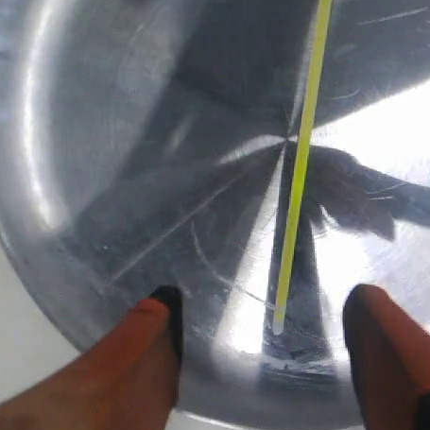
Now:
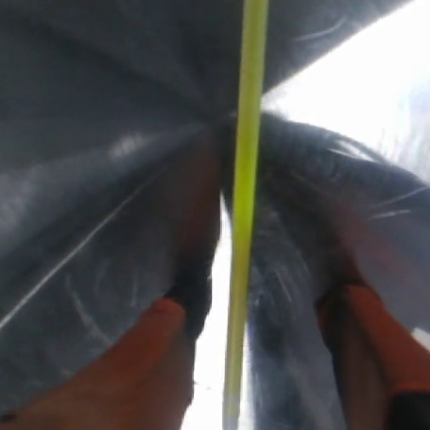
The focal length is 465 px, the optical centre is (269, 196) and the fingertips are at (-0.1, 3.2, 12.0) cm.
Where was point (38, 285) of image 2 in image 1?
[175, 226]
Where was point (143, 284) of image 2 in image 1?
[235, 231]
